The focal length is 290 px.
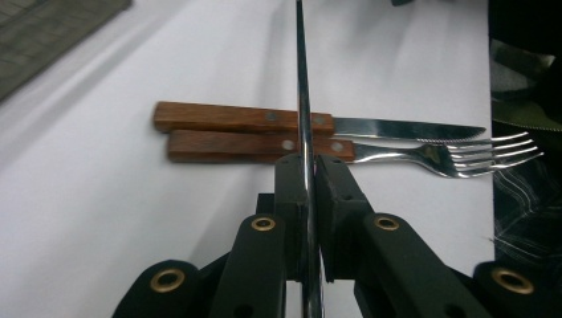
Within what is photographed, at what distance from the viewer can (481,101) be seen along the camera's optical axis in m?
0.203

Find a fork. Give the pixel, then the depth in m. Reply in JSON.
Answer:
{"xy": [259, 145], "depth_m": 0.149}

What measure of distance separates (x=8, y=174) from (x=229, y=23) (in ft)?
0.524

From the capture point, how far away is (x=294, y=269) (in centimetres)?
7.6

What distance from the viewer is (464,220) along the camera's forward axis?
0.153 m

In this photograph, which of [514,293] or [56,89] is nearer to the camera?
[514,293]

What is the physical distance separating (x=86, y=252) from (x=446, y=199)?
179 millimetres

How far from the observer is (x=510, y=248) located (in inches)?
8.87

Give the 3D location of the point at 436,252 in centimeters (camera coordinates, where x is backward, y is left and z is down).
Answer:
(-14.2, -7.7, 4.6)

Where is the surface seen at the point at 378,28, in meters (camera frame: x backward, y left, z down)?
(-0.232, -0.079, -0.106)

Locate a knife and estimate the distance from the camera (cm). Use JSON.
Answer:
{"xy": [252, 118], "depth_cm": 15.6}

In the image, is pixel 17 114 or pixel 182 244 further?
pixel 17 114

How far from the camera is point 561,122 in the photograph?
26.6cm

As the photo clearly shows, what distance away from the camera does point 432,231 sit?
0.148 meters

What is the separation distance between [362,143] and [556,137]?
0.209m

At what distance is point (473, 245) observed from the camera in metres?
0.146

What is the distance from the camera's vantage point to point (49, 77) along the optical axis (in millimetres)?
165

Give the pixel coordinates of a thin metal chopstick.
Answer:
[302,80]

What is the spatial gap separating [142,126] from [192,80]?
0.043 meters
